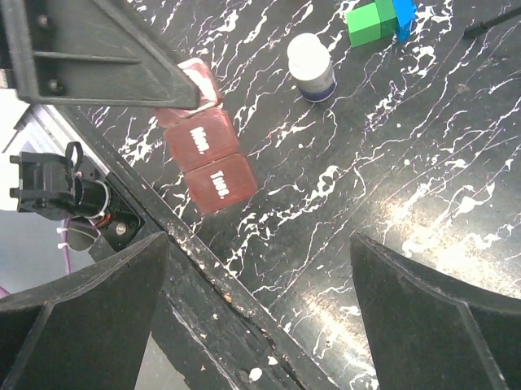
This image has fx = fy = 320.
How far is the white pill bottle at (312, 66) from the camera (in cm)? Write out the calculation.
True size ≈ 4.9 cm
Endpoints: (292, 76), (330, 58)
Apparent size = sqrt((330 - 292)^2 + (76 - 58)^2) = 42 px
Depth = focal length * true size / apparent size = 320 * 4.9 / 42 = 37.3 cm
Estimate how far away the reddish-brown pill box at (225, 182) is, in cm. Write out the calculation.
True size ≈ 4.0 cm
Endpoints: (191, 196), (252, 172)
Apparent size = sqrt((252 - 191)^2 + (196 - 172)^2) = 66 px
Depth = focal length * true size / apparent size = 320 * 4.0 / 66 = 19.4 cm
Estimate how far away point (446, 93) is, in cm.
38.4
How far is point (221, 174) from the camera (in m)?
0.189
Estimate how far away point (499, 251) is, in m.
0.336
